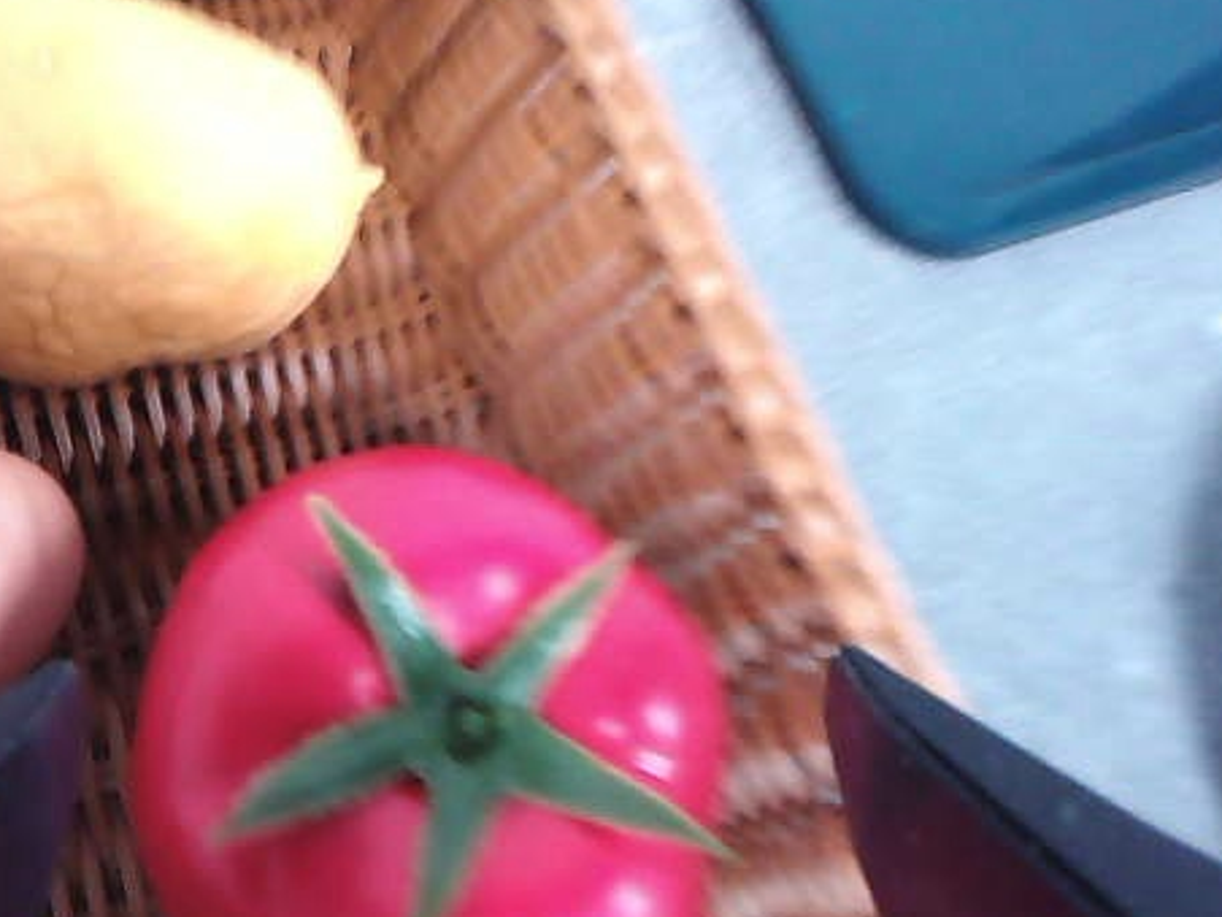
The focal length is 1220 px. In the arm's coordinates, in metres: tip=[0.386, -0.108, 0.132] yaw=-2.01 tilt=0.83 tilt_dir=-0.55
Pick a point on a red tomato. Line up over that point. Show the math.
Red tomato: at (433, 745)
Where the gripper would land: (450, 731)
Error right in the image ~ -0.002 m
Error up in the image ~ -0.001 m
Image right, in the arm's axes = (cos(yaw), sin(yaw)) = (cos(-2.01), sin(-2.01)) = (-0.425, -0.905)
Image up, in the arm's axes = (-sin(yaw), cos(yaw)) = (0.905, -0.425)
Move = error right * image right + error up * image up = -0.002 * (-0.425, -0.905) + (-0.001) * (0.905, -0.425) = (0.000, 0.002) m
Goal = tip + move = (0.386, -0.108) + (0.000, 0.002) = (0.386, -0.106) m
Length of the move = sqrt(0.000**2 + 0.002**2) = 0.002 m
Lined up to begin with (within 0.02 m)? 0.002 < 0.02, so yes
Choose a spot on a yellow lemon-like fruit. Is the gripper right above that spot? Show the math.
Yellow lemon-like fruit: at (33, 163)
Where the gripper would land: (450, 731)
Error right in the image ~ -0.059 m
Error up in the image ~ 0.082 m
Image right, in the arm's axes = (cos(yaw), sin(yaw)) = (cos(-2.01), sin(-2.01)) = (-0.425, -0.905)
Image up, in the arm's axes = (-sin(yaw), cos(yaw)) = (0.905, -0.425)
Move = error right * image right + error up * image up = -0.059 * (-0.425, -0.905) + 0.082 * (0.905, -0.425) = (0.099, 0.019) m
Goal = tip + move = (0.386, -0.108) + (0.099, 0.019) = (0.485, -0.089) m
Length of the move = sqrt(0.099**2 + 0.019**2) = 0.101 m
Lined up (within 0.02 m)? 0.101 >= 0.02, so no
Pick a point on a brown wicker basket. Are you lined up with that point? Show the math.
Brown wicker basket: at (615, 258)
Where the gripper would land: (450, 731)
Error right in the image ~ 0.030 m
Error up in the image ~ 0.082 m
Image right, in the arm's axes = (cos(yaw), sin(yaw)) = (cos(-2.01), sin(-2.01)) = (-0.425, -0.905)
Image up, in the arm's axes = (-sin(yaw), cos(yaw)) = (0.905, -0.425)
Move = error right * image right + error up * image up = 0.030 * (-0.425, -0.905) + 0.082 * (0.905, -0.425) = (0.061, -0.062) m
Goal = tip + move = (0.386, -0.108) + (0.061, -0.062) = (0.447, -0.170) m
Length of the move = sqrt(0.061**2 + (-0.062)**2) = 0.087 m
Lined up (within 0.02 m)? 0.087 >= 0.02, so no
